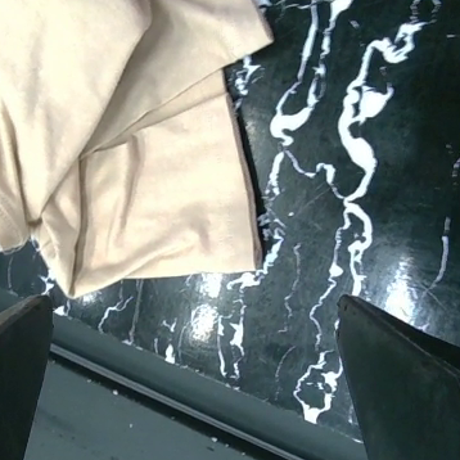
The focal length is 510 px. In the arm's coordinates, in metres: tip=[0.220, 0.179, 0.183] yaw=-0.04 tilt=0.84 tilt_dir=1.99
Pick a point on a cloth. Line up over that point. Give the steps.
Cloth: at (70, 54)
Going straight down, the gripper lands at: (323, 235)
Error right in the image ≈ -0.134 m
Error up in the image ≈ 0.108 m
Image right, in the arm's axes = (cos(yaw), sin(yaw)) = (cos(-0.04), sin(-0.04)) = (0.999, -0.040)
Image up, in the arm's axes = (-sin(yaw), cos(yaw)) = (0.040, 0.999)
Move = error right * image right + error up * image up = -0.134 * (0.999, -0.040) + 0.108 * (0.040, 0.999) = (-0.130, 0.113) m
New position = tip + move = (0.220, 0.179) + (-0.130, 0.113) = (0.090, 0.292) m
Distance to move = sqrt((-0.130)^2 + 0.113^2) = 0.172 m
Lined up already (within 0.02 m)? 0.172 >= 0.02, so no
